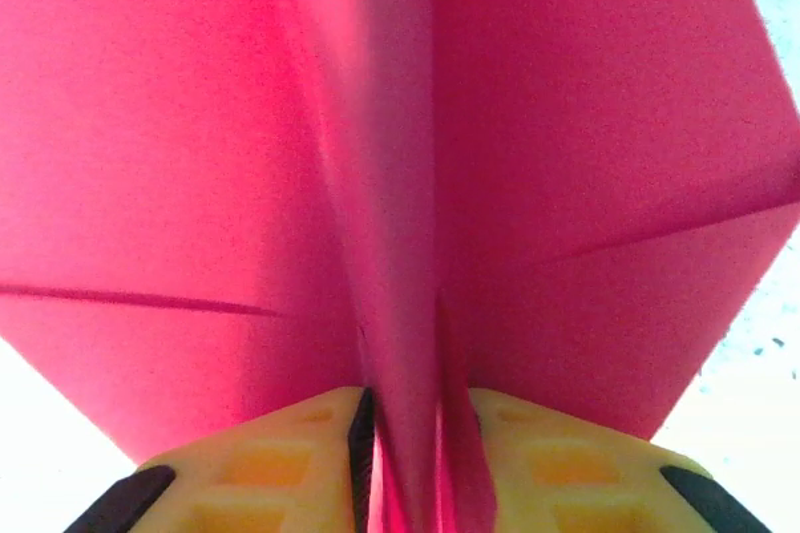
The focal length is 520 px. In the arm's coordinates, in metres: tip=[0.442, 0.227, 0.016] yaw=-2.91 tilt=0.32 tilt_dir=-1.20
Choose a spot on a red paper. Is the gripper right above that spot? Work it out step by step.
Red paper: at (285, 121)
Going straight down, the gripper lands at: (413, 412)
Offset right in the picture ≈ -0.021 m
Offset up in the picture ≈ 0.052 m
Picture right, in the arm's axes = (cos(yaw), sin(yaw)) = (cos(-2.91), sin(-2.91)) = (-0.973, -0.230)
Picture up, in the arm's axes = (-sin(yaw), cos(yaw)) = (0.230, -0.973)
Move = offset right × picture right + offset up × picture up = -0.021 × (-0.973, -0.230) + 0.052 × (0.230, -0.973) = (0.032, -0.046) m
New position = tip + move = (0.442, 0.227) + (0.032, -0.046) = (0.474, 0.181) m
Distance to move = √(0.032² + (-0.046)²) = 0.056 m
Lined up (within 0.02 m)? 0.056 ≥ 0.02, so no
